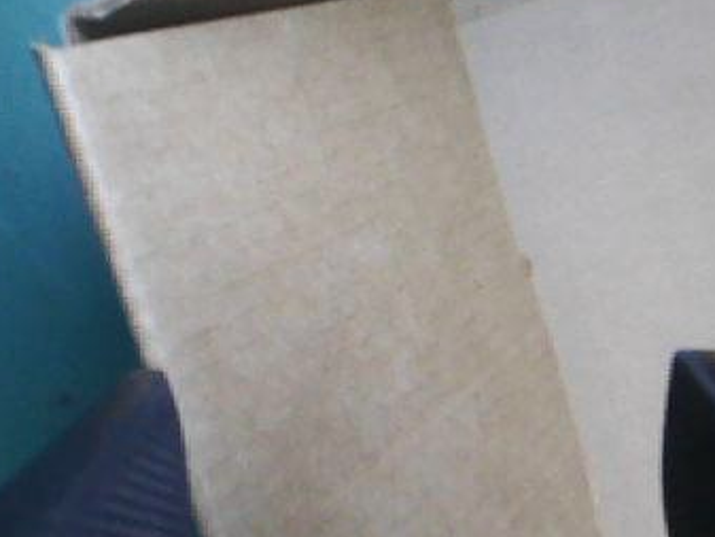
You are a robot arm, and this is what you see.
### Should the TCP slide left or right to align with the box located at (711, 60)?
right

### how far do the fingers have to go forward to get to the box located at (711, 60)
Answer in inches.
6.5

